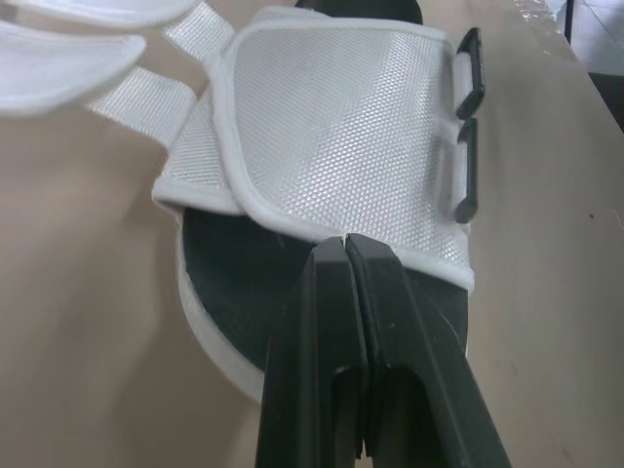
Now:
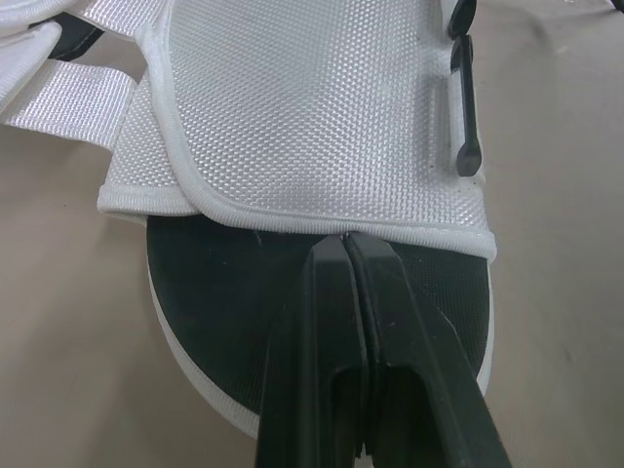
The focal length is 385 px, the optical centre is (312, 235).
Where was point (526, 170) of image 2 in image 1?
[497, 232]
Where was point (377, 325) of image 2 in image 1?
on the gripper
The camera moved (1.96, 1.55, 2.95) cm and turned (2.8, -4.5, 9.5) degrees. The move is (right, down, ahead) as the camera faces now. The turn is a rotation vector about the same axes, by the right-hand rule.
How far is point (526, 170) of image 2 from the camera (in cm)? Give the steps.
Match in image 1: (497, 232)
Lens distortion: small
Without the rotation = (497, 232) rotated by (-2.8, 4.5, -9.5) degrees = (534, 217)
Shift in y = 217 − 170 = 47 px
Pixels from centre = 217 − 235 = -18 px
Depth = (focal length × move down − pixels from centre × move ahead) ÷ shift = (385 × 1.55 − (-18) × 2.95) ÷ 47 = (596.75 − (-53.1)) ÷ 47 = 649.85 ÷ 47 = 13.8 cm
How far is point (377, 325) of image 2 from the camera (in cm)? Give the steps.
Match in image 1: it moves with the camera, so can't triangulate
Depth ≈ 6.0 cm
